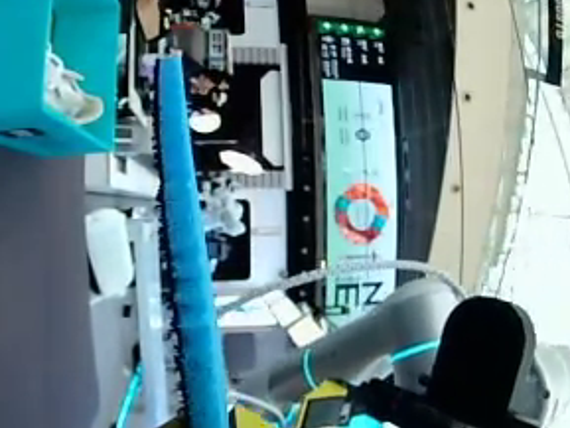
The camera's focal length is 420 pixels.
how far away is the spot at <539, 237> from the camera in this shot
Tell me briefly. About 15.2 ft.
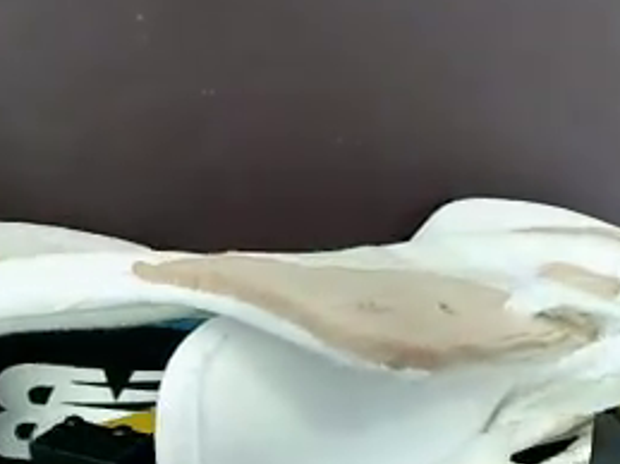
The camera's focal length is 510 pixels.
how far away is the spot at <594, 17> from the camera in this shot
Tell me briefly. About 0.7 ft.
